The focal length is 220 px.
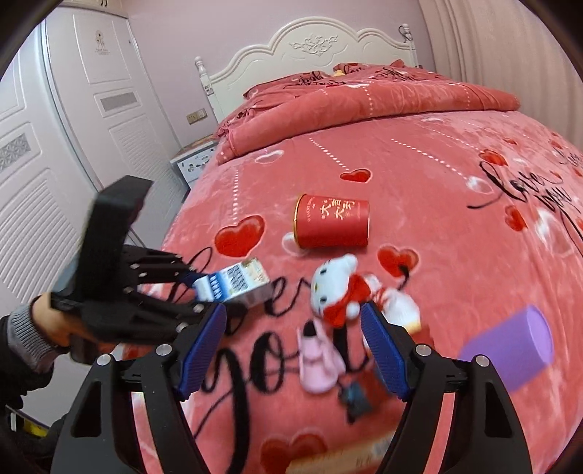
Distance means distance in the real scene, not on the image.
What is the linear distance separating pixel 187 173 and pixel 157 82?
90.9 centimetres

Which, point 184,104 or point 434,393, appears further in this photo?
point 184,104

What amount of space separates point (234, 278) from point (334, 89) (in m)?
0.716

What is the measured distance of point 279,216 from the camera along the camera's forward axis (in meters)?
0.353

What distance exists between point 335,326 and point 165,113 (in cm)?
207.2

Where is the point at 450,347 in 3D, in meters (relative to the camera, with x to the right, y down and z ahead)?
(0.138, 0.086, 0.143)

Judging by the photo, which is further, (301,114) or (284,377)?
(301,114)

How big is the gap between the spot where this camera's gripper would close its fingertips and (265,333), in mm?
102

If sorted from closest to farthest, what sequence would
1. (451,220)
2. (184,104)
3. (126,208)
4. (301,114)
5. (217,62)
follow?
(126,208) → (451,220) → (301,114) → (217,62) → (184,104)

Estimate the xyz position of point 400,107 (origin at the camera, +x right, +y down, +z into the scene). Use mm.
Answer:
(396, -503, 621)

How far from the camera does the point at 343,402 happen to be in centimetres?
14.5

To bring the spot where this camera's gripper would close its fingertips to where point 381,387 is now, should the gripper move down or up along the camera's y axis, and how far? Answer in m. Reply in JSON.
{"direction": "down", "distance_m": 0.062}

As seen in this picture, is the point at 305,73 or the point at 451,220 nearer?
the point at 451,220

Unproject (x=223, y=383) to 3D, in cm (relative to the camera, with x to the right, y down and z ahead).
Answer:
(-6.4, 13.0, 18.0)

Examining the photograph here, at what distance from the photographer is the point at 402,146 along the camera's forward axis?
44.7 cm

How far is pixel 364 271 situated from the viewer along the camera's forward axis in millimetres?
233

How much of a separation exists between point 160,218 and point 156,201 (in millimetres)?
118

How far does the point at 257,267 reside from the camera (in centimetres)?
21.5

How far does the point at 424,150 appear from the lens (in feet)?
1.355

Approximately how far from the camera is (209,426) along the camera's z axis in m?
0.146

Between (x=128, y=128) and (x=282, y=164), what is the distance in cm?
121.1

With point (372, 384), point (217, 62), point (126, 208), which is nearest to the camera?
point (126, 208)

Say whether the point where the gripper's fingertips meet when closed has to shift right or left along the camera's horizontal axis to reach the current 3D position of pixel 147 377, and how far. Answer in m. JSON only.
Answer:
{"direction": "left", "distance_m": 0.051}

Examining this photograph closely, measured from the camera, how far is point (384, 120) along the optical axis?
0.638 meters

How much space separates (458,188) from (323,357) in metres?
0.341

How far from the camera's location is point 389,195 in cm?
31.9

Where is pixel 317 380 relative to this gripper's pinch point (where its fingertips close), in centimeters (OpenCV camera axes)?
(1.8, 5.6, 0.8)
